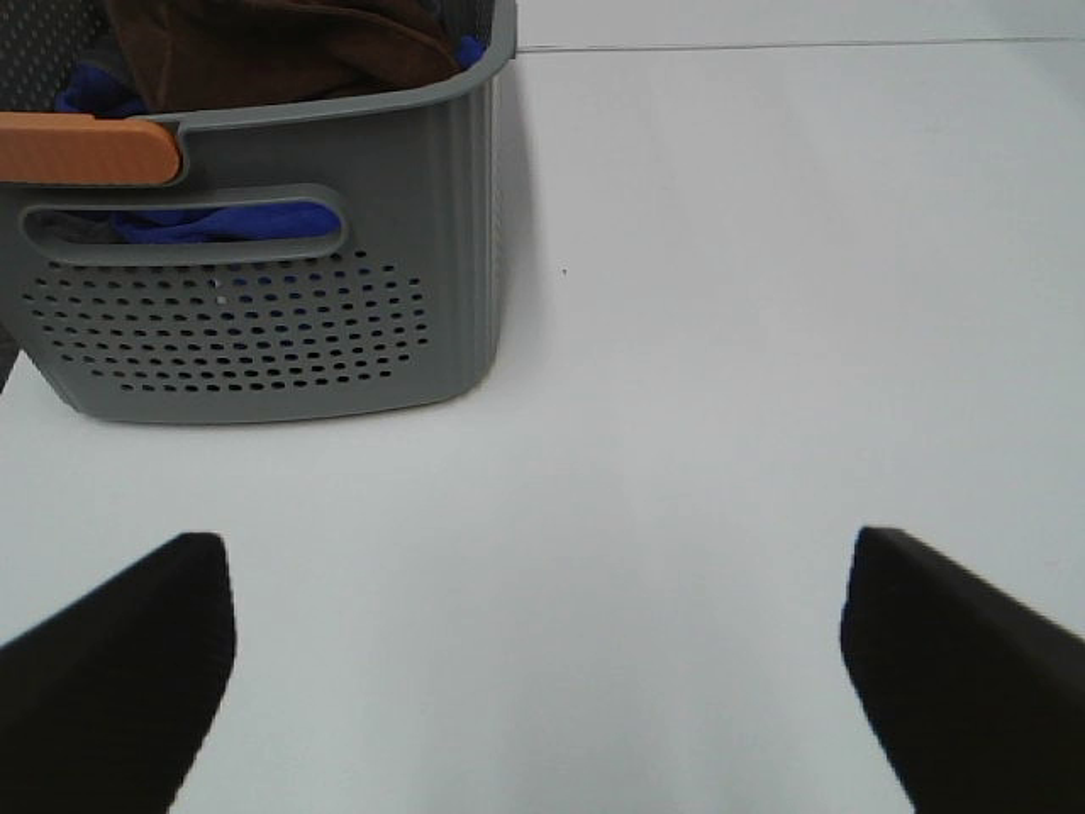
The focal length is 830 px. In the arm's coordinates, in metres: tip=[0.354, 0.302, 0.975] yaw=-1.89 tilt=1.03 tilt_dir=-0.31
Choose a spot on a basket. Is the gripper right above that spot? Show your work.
Basket: pixel (426, 255)
Spot straight below the gripper: below the image
Offset right in the image ~ -0.048 m
Offset up in the image ~ 0.217 m
Image right, in the arm's axes = (cos(yaw), sin(yaw)) = (cos(-1.89), sin(-1.89)) = (-0.314, -0.949)
Image up, in the arm's axes = (-sin(yaw), cos(yaw)) = (0.949, -0.314)
Move = offset right * image right + offset up * image up = -0.048 * (-0.314, -0.949) + 0.217 * (0.949, -0.314) = (0.221, -0.023) m
Target = tip + move = (0.354, 0.302) + (0.221, -0.023) = (0.575, 0.279) m
Distance to move = sqrt(0.221**2 + (-0.023)**2) = 0.222 m
Lined up (within 0.02 m)? 0.222 >= 0.02, so no
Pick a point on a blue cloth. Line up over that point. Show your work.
Blue cloth: pixel (256, 223)
Spot straight below the gripper: below the image
Offset right in the image ~ -0.115 m
Offset up in the image ~ 0.211 m
Image right, in the arm's axes = (cos(yaw), sin(yaw)) = (cos(-1.89), sin(-1.89)) = (-0.314, -0.949)
Image up, in the arm's axes = (-sin(yaw), cos(yaw)) = (0.949, -0.314)
Move = offset right * image right + offset up * image up = -0.115 * (-0.314, -0.949) + 0.211 * (0.949, -0.314) = (0.236, 0.043) m
Target = tip + move = (0.354, 0.302) + (0.236, 0.043) = (0.590, 0.345) m
Distance to move = sqrt(0.236**2 + 0.043**2) = 0.240 m
Lined up already (within 0.02 m)? 0.240 >= 0.02, so no
